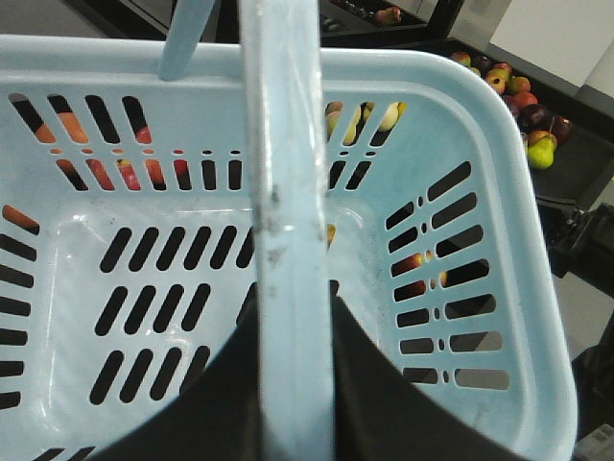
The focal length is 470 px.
Between the spot at (40, 425) and the spot at (257, 391), which is at greater depth? -> spot at (40, 425)
Between the spot at (515, 254) and the spot at (74, 220), which is at greater depth? -> spot at (74, 220)
Between the spot at (528, 230) and the spot at (279, 334), which is at greater depth? -> spot at (528, 230)
